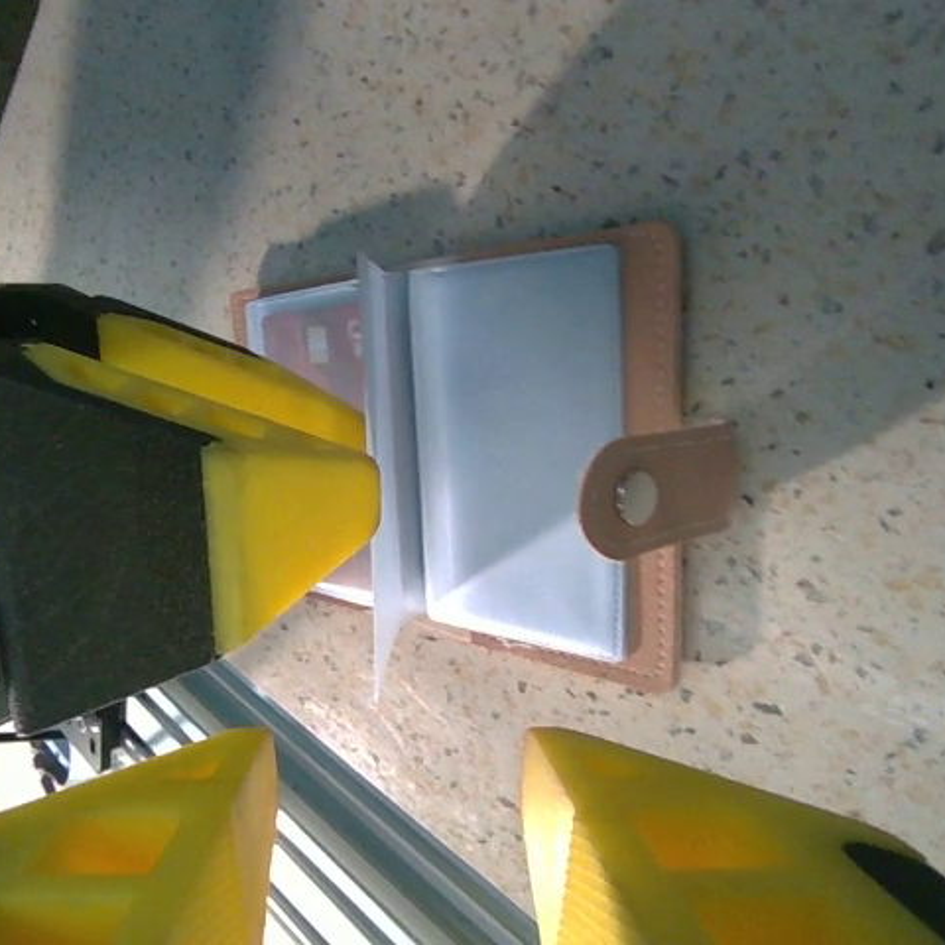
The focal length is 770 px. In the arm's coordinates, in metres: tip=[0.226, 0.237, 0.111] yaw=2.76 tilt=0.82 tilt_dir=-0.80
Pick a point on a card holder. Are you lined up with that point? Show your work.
Card holder: at (522, 453)
Where the gripper would land if lowered straight down: (730, 582)
Offset right in the image: about -0.046 m
Offset up in the image: about 0.026 m
Image right, in the arm's axes = (cos(yaw), sin(yaw)) = (cos(2.76), sin(2.76)) = (-0.928, 0.372)
Image up, in the arm's axes = (-sin(yaw), cos(yaw)) = (-0.372, -0.928)
Move = offset right * image right + offset up * image up = -0.046 * (-0.928, 0.372) + 0.026 * (-0.372, -0.928) = (0.033, -0.041) m
New position = tip + move = (0.226, 0.237) + (0.033, -0.041) = (0.259, 0.196) m
Length of the move = sqrt(0.033^2 + (-0.041)^2) = 0.053 m
Lined up (within 0.02 m)? 0.053 >= 0.02, so no
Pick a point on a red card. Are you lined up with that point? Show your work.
Red card: at (315, 335)
Where the gripper would land if lowered straight down: (730, 582)
Offset right in the image: about -0.126 m
Offset up in the image: about 0.055 m
Image right, in the arm's axes = (cos(yaw), sin(yaw)) = (cos(2.76), sin(2.76)) = (-0.928, 0.372)
Image up, in the arm's axes = (-sin(yaw), cos(yaw)) = (-0.372, -0.928)
Move = offset right * image right + offset up * image up = -0.126 * (-0.928, 0.372) + 0.055 * (-0.372, -0.928) = (0.096, -0.098) m
New position = tip + move = (0.226, 0.237) + (0.096, -0.098) = (0.322, 0.139) m
Length of the move = sqrt(0.096^2 + (-0.098)^2) = 0.137 m
Lined up (within 0.02 m)? 0.137 >= 0.02, so no
